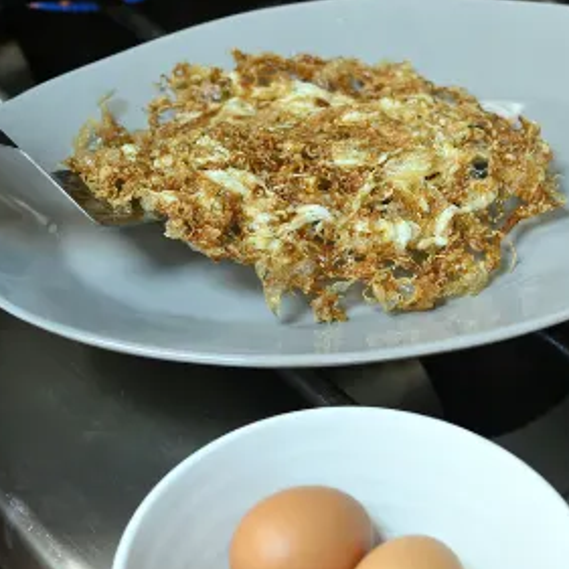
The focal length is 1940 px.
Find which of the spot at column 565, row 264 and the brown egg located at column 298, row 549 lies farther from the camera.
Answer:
the spot at column 565, row 264
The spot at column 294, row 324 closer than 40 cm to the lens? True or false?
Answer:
false
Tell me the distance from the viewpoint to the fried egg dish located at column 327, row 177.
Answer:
84.6 cm
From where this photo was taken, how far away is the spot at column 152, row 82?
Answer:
92.8 cm
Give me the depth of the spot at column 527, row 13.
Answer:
95.0 cm
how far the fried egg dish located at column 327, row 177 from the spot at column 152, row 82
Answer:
12.6 cm
